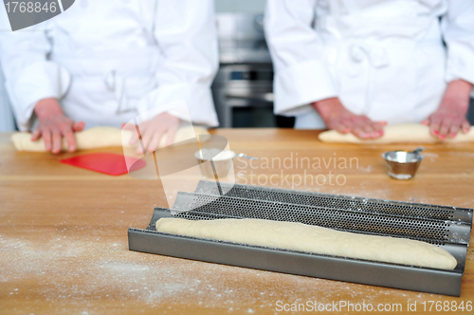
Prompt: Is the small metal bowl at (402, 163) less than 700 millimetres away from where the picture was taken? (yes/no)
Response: no

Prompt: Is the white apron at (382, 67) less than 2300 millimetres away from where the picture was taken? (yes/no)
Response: yes

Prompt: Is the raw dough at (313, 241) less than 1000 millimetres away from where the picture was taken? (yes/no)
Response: yes

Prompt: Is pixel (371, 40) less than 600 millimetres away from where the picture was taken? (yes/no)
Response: no

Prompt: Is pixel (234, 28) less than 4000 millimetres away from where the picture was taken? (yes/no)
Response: yes

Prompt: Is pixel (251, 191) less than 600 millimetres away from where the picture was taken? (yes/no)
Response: no

